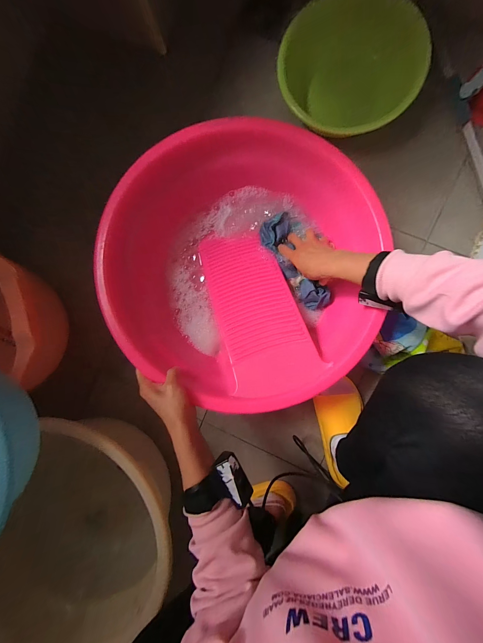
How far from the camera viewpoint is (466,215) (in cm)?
53.6

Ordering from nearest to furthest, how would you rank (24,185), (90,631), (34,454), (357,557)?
(357,557)
(34,454)
(90,631)
(24,185)

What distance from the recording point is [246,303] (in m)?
0.485

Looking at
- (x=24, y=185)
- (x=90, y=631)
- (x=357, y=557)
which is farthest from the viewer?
(x=24, y=185)

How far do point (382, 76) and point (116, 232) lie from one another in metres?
0.626

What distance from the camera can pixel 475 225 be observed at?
1.760 feet

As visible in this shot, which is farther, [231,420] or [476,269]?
[231,420]

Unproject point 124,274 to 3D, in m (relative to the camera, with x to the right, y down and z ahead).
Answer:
(-0.211, -0.085, 0.440)

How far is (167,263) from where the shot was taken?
1.727 ft

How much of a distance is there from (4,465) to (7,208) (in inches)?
22.49

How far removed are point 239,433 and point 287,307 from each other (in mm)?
346

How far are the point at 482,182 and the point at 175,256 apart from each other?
26.68 inches

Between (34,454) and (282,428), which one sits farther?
(282,428)

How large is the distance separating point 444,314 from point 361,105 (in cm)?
55.6

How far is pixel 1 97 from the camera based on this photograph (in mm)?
563

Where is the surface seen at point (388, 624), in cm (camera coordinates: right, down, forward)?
(10.6, 21.9, 17.6)

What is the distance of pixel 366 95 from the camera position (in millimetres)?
535

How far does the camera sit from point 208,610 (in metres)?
0.280

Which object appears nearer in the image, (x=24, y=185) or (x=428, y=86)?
(x=428, y=86)

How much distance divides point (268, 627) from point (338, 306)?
44.1 cm

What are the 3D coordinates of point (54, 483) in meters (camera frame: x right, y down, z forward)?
(-0.445, 0.387, 0.581)

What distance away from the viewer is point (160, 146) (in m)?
0.425

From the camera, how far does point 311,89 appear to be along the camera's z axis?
54.8 centimetres
